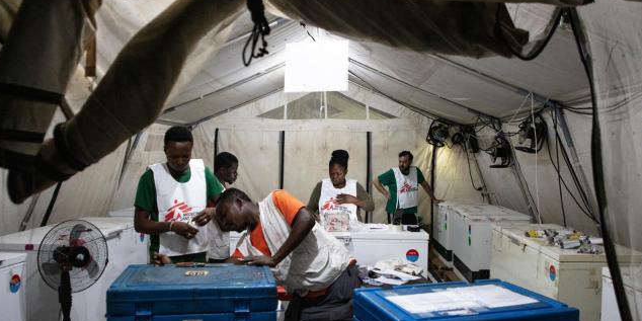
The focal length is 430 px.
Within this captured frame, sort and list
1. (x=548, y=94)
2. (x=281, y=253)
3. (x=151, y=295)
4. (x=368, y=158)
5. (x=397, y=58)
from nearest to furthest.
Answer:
1. (x=151, y=295)
2. (x=281, y=253)
3. (x=548, y=94)
4. (x=397, y=58)
5. (x=368, y=158)

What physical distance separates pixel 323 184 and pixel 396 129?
121 inches

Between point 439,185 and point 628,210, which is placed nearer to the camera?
point 628,210

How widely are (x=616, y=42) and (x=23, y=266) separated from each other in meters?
2.91

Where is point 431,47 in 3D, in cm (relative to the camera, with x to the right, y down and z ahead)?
(32, -33, 124)

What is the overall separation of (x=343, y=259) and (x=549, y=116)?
2.24 meters

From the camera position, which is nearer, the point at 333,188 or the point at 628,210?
the point at 628,210

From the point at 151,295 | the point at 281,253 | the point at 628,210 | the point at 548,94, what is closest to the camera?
the point at 628,210

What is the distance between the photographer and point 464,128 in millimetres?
6088

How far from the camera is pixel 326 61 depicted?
3.58 m

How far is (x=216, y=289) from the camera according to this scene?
1701 mm

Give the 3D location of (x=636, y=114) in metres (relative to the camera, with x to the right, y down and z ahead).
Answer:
(0.84, -0.12, 1.12)

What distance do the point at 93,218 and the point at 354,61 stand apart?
3.24 meters

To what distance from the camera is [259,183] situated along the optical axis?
7.03 m

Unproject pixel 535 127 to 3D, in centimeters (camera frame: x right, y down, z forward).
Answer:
(184, -29, 363)

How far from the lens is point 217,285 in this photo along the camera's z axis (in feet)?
5.69

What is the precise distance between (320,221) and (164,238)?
1506 millimetres

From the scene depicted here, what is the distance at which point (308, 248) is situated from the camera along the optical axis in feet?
7.69

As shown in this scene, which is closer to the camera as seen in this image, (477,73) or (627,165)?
(627,165)

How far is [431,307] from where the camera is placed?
4.73 ft

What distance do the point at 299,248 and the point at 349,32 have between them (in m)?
1.45

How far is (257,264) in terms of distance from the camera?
2.15m

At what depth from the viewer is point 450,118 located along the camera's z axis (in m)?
6.20
